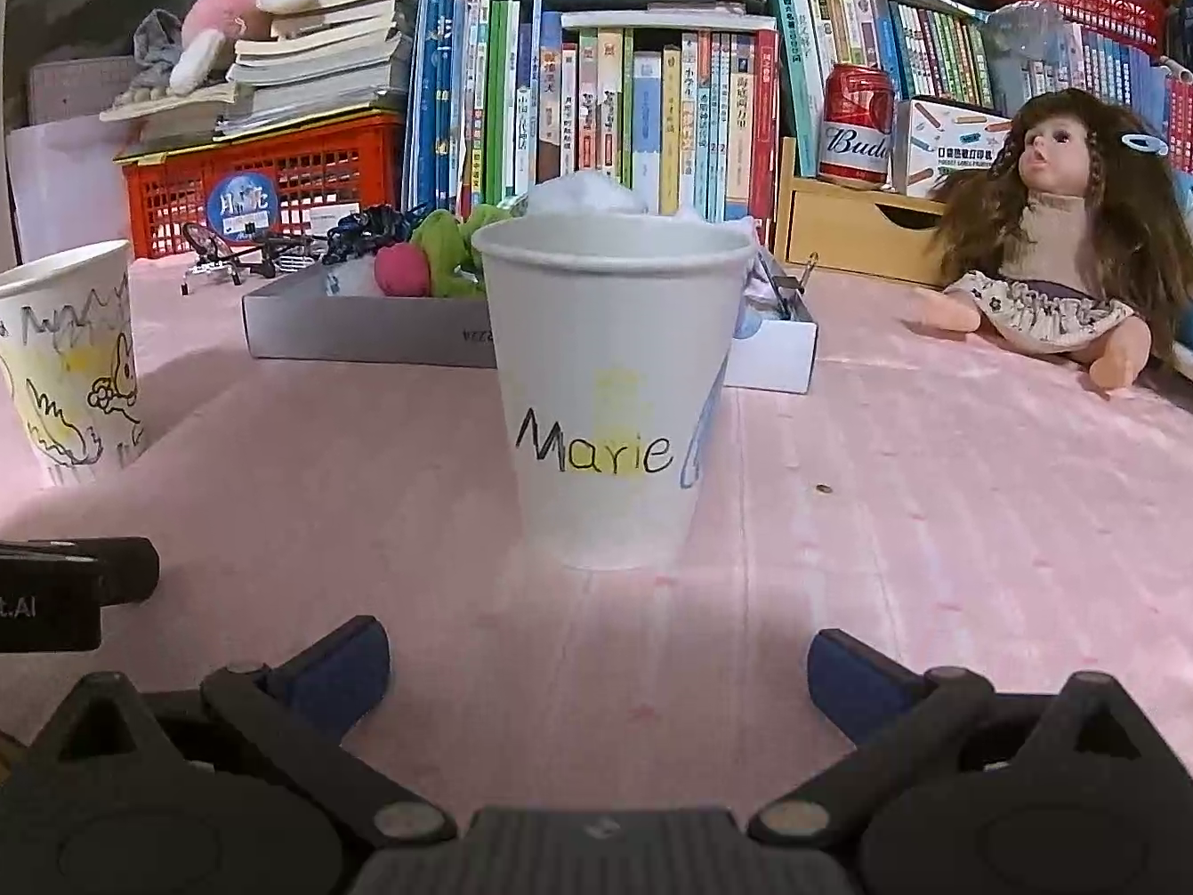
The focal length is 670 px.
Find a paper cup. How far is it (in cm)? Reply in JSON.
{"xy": [614, 314], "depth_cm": 14.6}
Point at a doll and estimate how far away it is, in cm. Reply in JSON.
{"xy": [1064, 242], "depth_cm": 38.1}
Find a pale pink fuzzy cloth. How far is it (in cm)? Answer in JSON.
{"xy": [1010, 523], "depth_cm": 21.5}
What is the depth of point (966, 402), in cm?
31.4
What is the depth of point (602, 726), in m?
0.14
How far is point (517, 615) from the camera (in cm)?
17.0
